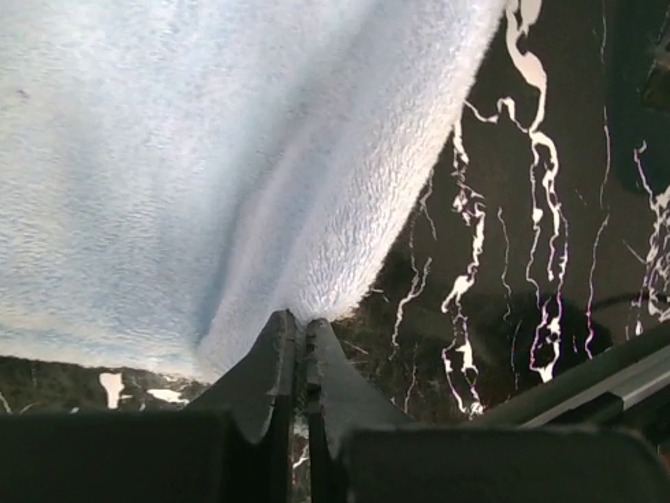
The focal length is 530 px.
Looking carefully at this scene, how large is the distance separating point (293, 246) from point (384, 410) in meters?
0.07

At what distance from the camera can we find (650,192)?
12.59 inches

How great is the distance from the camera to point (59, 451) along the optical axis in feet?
0.10

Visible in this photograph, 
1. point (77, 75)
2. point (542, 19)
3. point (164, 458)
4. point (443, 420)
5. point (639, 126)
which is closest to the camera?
point (164, 458)

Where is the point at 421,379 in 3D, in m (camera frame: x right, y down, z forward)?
(0.042, 0.062, 0.260)

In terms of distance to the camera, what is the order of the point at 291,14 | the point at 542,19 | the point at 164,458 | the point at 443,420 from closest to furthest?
the point at 164,458 < the point at 291,14 < the point at 542,19 < the point at 443,420

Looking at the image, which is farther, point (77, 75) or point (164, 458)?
point (77, 75)

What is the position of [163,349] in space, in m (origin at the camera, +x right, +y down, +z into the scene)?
(-0.057, 0.032, 0.173)

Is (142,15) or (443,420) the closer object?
(142,15)

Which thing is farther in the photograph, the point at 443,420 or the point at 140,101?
the point at 443,420

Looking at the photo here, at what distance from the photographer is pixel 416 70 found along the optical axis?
0.16m

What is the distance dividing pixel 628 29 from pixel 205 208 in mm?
242

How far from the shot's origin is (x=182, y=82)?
15.9 centimetres

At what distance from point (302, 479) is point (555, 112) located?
9.27 inches

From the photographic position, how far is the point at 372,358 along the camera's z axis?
241 mm

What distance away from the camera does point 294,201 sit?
15.6cm

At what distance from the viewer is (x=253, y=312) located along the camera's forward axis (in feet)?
0.50

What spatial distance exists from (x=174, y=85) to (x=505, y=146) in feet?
0.52

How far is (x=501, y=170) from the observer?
25.5 cm

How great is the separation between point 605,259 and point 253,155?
0.23 meters

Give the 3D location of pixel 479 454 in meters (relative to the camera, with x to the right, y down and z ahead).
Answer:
(0.009, 0.012, 0.032)

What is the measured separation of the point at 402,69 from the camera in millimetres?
158
